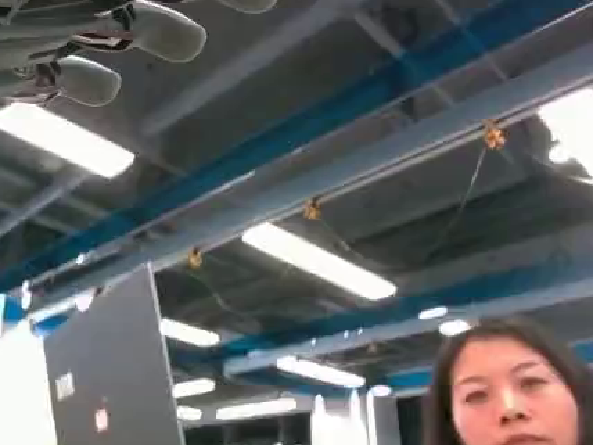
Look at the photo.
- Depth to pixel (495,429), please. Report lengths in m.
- It's about 0.738 m away.
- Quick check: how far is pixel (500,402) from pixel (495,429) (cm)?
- About 3.1 cm apart.
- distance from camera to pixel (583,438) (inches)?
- Approximately 28.6 in.
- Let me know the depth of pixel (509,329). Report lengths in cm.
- That's 79.8 cm.
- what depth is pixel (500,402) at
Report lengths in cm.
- About 74.4 cm.
